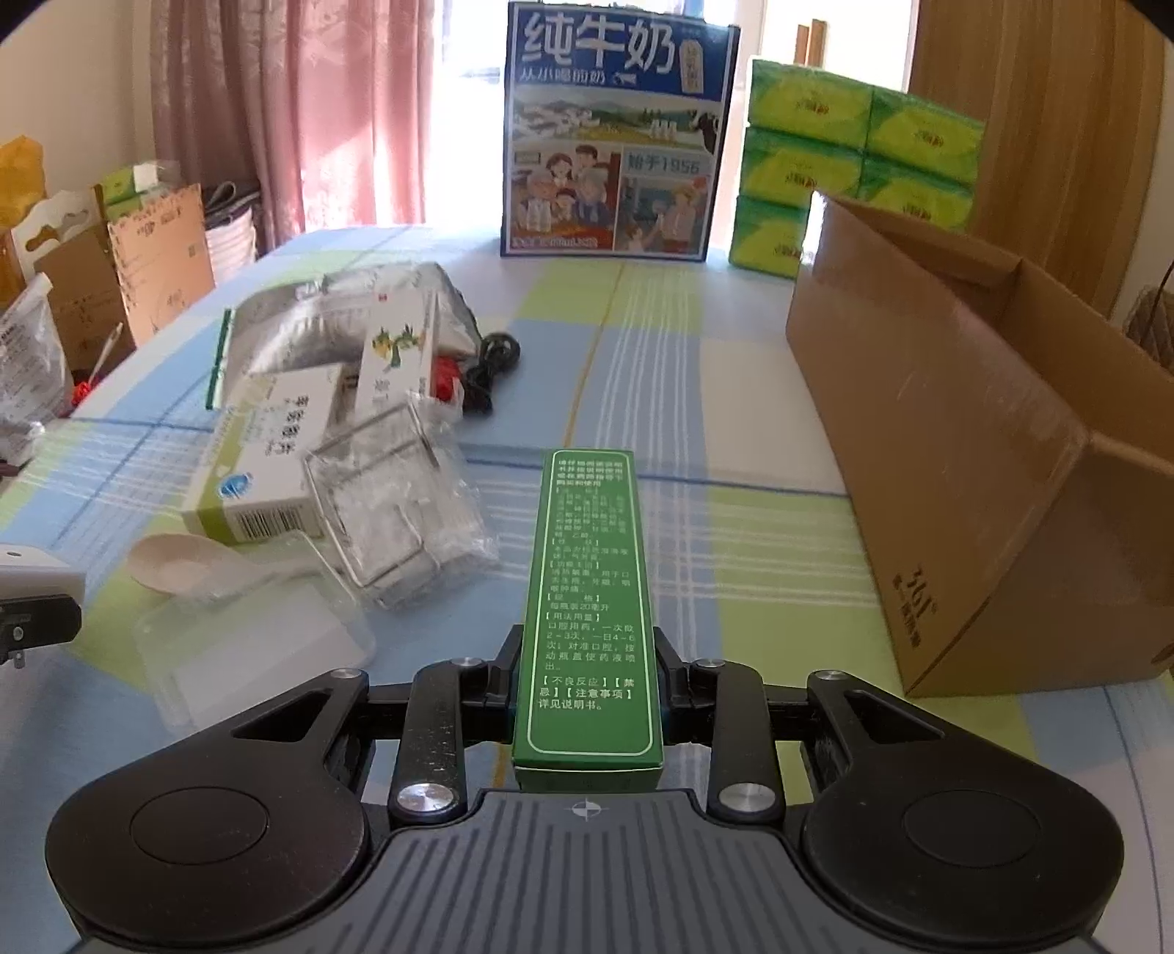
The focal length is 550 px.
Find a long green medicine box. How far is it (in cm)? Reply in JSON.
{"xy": [588, 697], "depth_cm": 10.0}
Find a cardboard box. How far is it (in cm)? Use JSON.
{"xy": [1000, 432], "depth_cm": 14.1}
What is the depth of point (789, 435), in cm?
31.9
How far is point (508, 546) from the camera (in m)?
0.242
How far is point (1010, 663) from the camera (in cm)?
16.5
